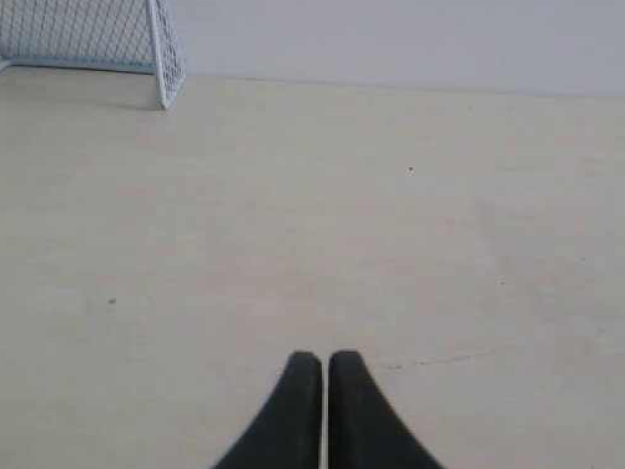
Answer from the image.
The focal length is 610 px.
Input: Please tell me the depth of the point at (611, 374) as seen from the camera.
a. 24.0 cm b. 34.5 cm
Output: b
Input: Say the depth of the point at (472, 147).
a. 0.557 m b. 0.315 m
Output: a
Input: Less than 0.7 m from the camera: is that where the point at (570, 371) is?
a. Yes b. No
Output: a
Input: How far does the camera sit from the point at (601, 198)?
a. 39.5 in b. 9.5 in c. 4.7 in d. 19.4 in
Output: d
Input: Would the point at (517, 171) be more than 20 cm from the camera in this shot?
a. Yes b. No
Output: a
